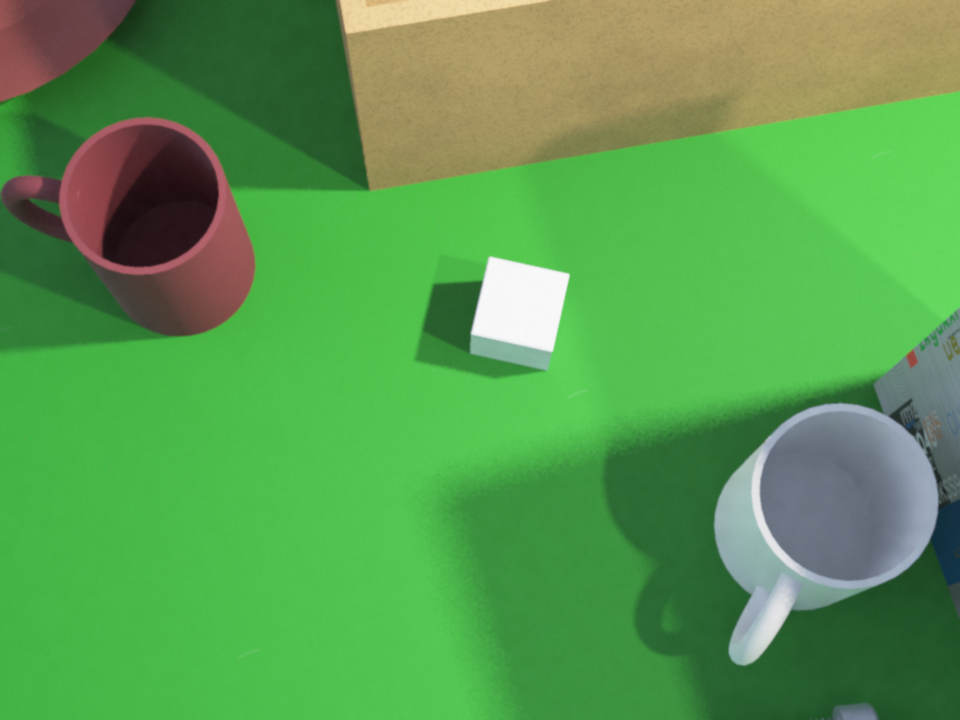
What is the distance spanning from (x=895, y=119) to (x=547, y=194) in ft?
0.569

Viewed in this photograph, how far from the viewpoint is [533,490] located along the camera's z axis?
0.725 metres

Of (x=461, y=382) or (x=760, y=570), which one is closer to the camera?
(x=760, y=570)

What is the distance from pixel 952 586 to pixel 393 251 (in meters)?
0.297

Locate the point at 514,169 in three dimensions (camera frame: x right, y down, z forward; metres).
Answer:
(0.016, -0.091, 0.762)

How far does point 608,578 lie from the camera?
0.716 meters

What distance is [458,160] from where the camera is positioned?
2.431ft

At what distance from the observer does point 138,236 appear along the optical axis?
2.451 ft

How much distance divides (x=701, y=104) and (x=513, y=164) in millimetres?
94

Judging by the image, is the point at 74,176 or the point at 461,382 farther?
the point at 461,382

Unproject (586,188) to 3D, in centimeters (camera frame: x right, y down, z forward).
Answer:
(5.1, -8.2, 76.0)

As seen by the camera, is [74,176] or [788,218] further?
[788,218]

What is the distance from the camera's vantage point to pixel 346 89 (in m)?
0.771

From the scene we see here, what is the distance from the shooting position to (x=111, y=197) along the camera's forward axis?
2.326 feet

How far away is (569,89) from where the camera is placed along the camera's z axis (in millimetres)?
684

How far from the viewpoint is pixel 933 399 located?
0.667 metres

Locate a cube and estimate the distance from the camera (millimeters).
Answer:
[518,313], 707 millimeters

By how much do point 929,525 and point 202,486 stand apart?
318 millimetres
